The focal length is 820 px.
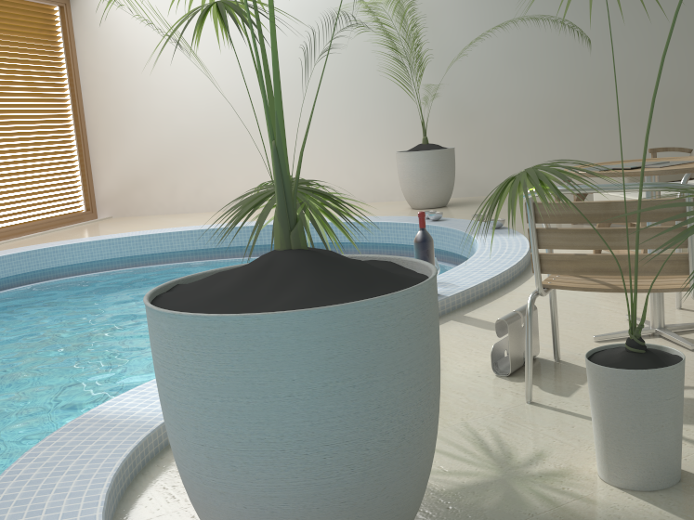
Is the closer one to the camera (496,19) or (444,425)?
(444,425)

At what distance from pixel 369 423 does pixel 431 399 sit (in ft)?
0.65

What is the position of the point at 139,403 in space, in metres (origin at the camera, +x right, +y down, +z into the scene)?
(-0.73, 0.50, 2.91)

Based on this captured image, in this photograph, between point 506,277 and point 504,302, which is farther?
point 506,277

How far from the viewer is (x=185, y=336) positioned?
1630mm

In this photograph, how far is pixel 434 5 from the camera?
973 centimetres

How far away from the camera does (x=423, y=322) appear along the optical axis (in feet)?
5.63

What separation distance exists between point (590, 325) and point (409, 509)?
85.3 inches

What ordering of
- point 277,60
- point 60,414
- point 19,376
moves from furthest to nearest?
point 19,376 > point 60,414 > point 277,60

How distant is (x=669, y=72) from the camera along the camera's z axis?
9167mm

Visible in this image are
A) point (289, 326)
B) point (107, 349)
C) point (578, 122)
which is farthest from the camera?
point (578, 122)

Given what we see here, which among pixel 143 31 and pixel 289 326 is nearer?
pixel 289 326

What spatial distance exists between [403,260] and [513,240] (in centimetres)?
395

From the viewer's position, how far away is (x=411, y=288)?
167 cm

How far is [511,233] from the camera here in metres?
6.17

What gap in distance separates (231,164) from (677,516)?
9308 mm

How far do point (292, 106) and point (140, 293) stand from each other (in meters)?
4.31

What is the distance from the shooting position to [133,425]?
2683 mm

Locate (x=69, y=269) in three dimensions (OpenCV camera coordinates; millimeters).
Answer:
(-2747, 95, 8151)

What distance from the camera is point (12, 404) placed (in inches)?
164

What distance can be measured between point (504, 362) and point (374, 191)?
7241 millimetres

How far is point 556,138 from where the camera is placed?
962cm

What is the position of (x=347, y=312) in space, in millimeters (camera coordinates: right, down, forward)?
(2, 100, 1580)
